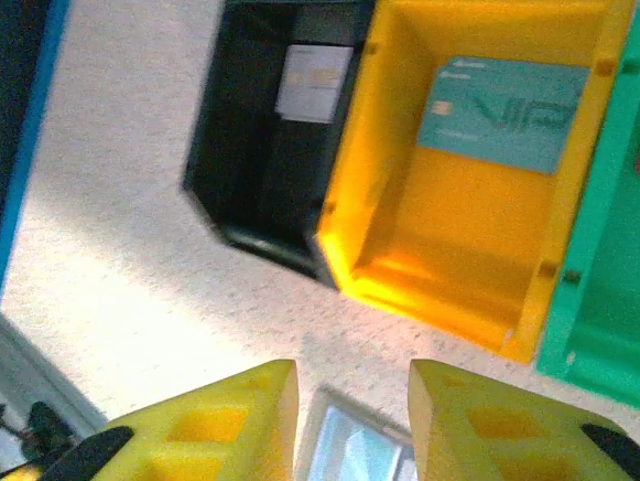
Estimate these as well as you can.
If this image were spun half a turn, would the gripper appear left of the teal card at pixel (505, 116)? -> No
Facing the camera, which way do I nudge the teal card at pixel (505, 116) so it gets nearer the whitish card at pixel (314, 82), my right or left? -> Right
